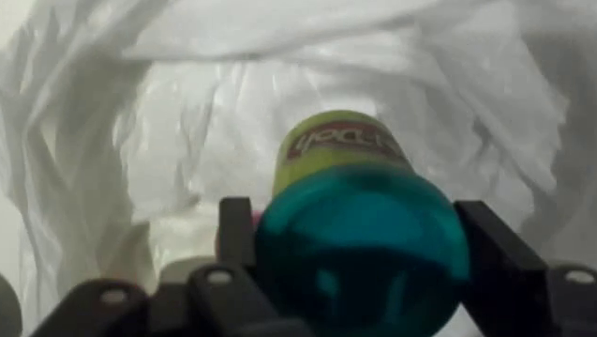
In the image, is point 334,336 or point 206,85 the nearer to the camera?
point 334,336

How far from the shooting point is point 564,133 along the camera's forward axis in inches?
12.15

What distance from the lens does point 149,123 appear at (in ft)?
1.019

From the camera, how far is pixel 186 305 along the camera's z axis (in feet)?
0.403

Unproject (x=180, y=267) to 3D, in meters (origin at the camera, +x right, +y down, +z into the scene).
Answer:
(-0.057, 0.047, 0.328)

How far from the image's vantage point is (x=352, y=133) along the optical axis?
0.637ft

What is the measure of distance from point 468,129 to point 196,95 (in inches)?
4.78

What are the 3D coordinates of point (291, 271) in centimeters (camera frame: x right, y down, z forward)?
(-0.2, 2.4, 15.9)

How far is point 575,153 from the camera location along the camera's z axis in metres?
0.308

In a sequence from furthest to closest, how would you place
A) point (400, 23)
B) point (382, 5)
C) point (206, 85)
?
1. point (206, 85)
2. point (400, 23)
3. point (382, 5)

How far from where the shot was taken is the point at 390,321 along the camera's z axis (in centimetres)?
16.2

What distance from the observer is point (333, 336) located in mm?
161

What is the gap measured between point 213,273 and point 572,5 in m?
0.206

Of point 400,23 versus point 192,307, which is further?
point 400,23

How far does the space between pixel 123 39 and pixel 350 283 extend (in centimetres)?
15.3

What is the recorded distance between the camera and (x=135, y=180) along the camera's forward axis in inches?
12.48

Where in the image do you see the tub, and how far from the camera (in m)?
(363,255), 0.159 m

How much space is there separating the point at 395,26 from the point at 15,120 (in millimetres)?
153
